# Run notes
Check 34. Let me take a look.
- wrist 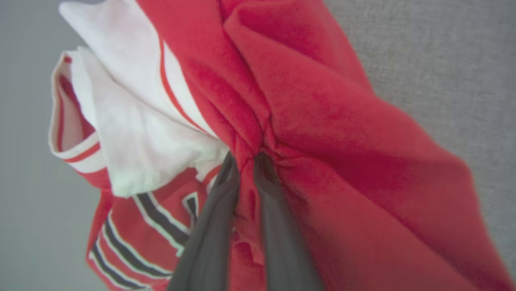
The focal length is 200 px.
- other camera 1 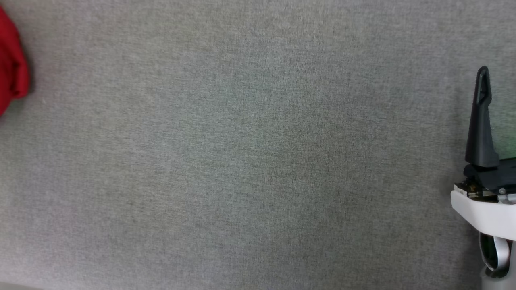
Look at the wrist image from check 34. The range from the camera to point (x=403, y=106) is 112 mm.
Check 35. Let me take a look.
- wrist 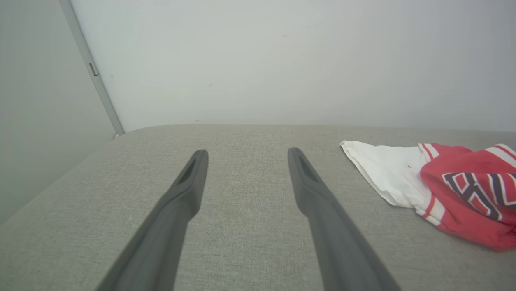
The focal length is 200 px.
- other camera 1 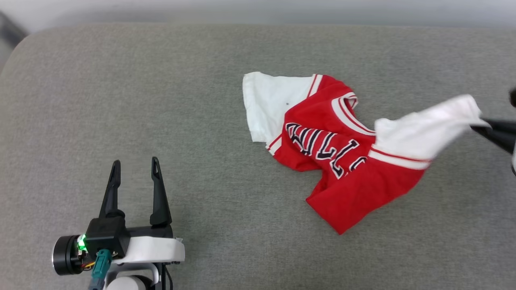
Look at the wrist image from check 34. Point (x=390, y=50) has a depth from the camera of 112 mm.
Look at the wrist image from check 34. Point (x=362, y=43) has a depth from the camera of 115 mm.
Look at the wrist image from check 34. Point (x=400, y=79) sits 112 mm from the camera.
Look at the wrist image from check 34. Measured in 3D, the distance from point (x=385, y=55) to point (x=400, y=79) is 17 mm.
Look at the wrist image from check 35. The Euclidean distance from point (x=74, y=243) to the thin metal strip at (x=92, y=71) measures 557 mm.
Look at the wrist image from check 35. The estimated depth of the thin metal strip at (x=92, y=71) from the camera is 564 mm.
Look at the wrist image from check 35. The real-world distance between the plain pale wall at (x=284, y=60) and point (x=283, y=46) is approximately 33 mm.
